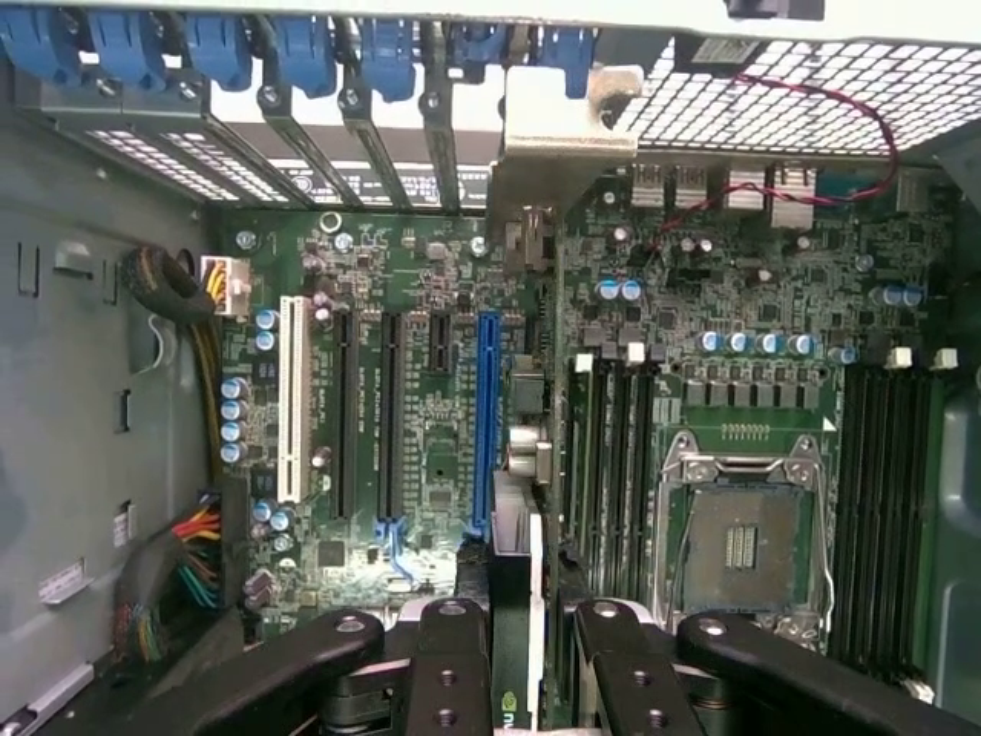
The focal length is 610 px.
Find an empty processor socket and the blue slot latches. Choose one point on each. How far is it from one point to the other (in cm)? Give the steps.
Empty processor socket: pixel (744, 538), depth: about 26.9 cm
Blue slot latches: pixel (308, 54), depth: about 13.6 cm
Offset across the image: about 21.4 cm
Depth offset = 26.9 - 13.6 = 13.3 cm
Total distance = sqrt(offset across the image^2 + depth offset^2) = sqrt(21.4^2 + 13.3^2) = 25.2 cm
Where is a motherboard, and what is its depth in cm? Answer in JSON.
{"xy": [420, 460], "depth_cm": 26.5}
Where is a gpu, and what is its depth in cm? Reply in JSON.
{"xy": [515, 615], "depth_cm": 12.8}
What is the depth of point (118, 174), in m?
0.194
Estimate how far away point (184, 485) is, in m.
0.245
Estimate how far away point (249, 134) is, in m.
0.168
